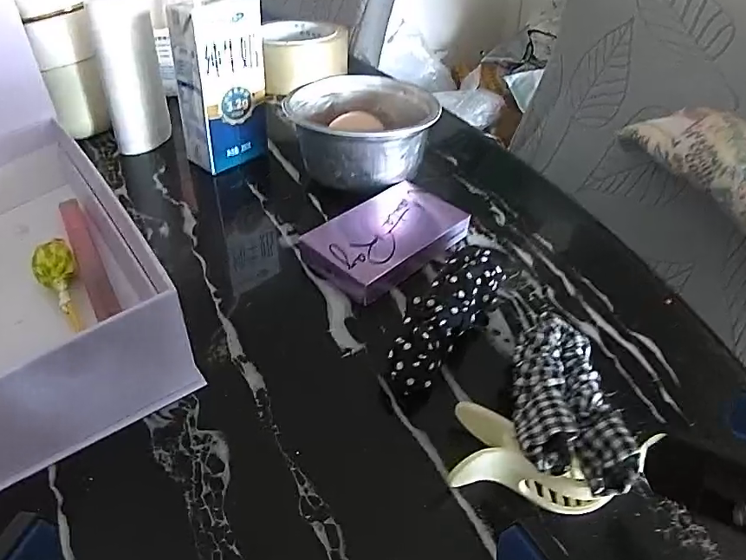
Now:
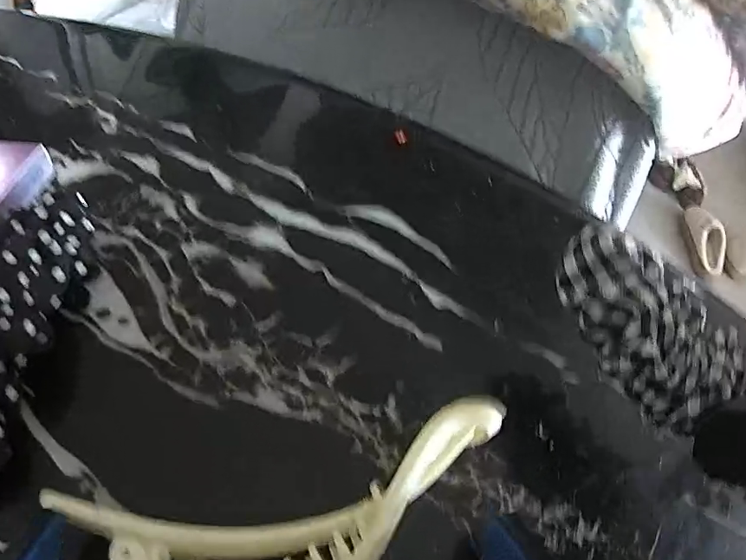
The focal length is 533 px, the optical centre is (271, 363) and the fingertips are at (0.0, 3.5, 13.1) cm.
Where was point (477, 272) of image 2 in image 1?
[690, 395]
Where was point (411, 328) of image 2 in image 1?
[652, 407]
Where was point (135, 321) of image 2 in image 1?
[513, 343]
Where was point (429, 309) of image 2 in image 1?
[662, 401]
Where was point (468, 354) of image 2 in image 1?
[675, 431]
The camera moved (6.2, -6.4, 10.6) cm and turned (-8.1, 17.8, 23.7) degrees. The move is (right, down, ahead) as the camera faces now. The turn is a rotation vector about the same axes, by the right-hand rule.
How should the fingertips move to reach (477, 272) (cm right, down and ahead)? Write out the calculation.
Same point in image 1: (690, 395)
Lens distortion: too large to triangulate
Depth ≈ 15.9 cm
Right of the camera ≈ 6.6 cm
Down from the camera ≈ -2.9 cm
Offset = (right, down, depth) − fingertips = (6.6, -2.9, 15.9) − (0.0, 3.5, 13.1) = (6.6, -6.4, 2.8) cm
Between the fingers? no
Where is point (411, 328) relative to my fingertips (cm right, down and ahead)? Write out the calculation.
Same point in image 1: (652, 407)
Lens distortion: too large to triangulate
Depth ≈ 15.0 cm
Right of the camera ≈ 4.1 cm
Down from the camera ≈ -1.0 cm
Offset = (right, down, depth) − fingertips = (4.1, -1.0, 15.0) − (0.0, 3.5, 13.1) = (4.1, -4.5, 1.9) cm
Between the fingers? no
